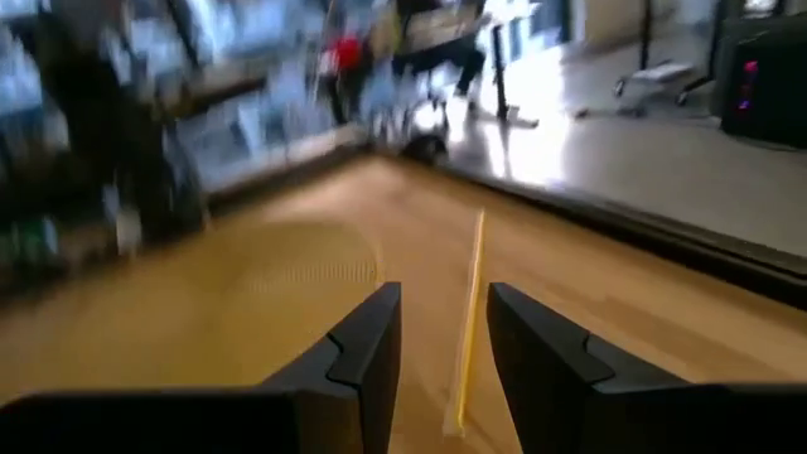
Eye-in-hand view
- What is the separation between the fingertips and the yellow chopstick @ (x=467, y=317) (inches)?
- Approximately 9.3 inches.
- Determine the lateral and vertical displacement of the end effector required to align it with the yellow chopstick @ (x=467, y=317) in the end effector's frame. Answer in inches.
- Right 1.4 inches, then down 5.1 inches.
